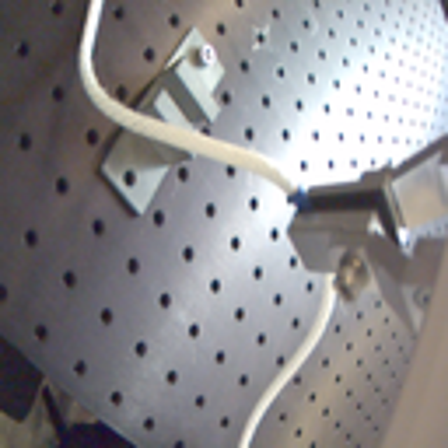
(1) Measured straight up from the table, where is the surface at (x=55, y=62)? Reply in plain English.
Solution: The surface at (x=55, y=62) is 0 mm above the table.
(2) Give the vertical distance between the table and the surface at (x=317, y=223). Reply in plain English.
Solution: The surface at (x=317, y=223) is 101 mm above the table.
